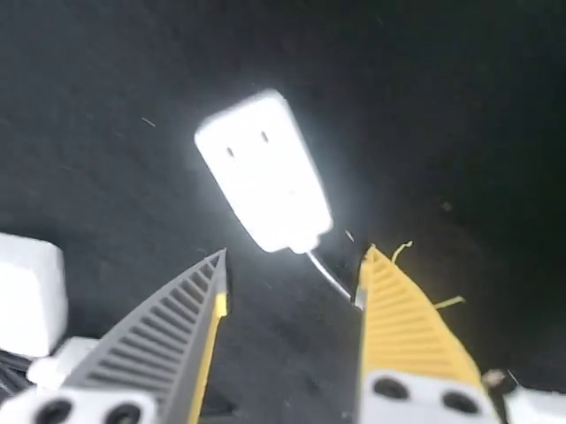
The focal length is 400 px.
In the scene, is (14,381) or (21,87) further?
(14,381)

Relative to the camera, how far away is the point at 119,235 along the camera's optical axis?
0.168 m

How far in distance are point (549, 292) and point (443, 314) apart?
42 millimetres

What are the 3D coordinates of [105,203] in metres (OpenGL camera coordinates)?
(-0.068, 0.001, -0.164)

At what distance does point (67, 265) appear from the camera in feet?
0.571

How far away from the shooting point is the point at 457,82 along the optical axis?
140mm

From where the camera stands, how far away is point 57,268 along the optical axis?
0.167m

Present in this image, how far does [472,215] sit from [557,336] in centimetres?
6.8

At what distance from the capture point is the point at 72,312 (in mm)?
181

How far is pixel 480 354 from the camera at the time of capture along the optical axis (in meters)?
0.173

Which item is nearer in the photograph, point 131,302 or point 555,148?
point 555,148

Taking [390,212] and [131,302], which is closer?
[390,212]

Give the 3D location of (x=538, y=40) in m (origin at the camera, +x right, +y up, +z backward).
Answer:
(0.088, 0.055, -0.133)

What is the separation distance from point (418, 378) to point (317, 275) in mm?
93

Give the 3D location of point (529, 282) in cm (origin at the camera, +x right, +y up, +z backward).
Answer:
(10.2, -3.0, -16.0)

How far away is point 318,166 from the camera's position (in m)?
0.153

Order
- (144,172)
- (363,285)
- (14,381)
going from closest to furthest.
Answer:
1. (363,285)
2. (144,172)
3. (14,381)

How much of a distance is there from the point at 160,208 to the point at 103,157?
0.029m

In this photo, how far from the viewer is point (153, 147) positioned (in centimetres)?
15.6

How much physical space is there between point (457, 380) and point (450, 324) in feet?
0.346

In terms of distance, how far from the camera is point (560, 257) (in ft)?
0.511

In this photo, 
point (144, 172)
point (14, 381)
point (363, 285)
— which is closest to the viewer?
point (363, 285)

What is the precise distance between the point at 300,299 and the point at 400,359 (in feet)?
0.300
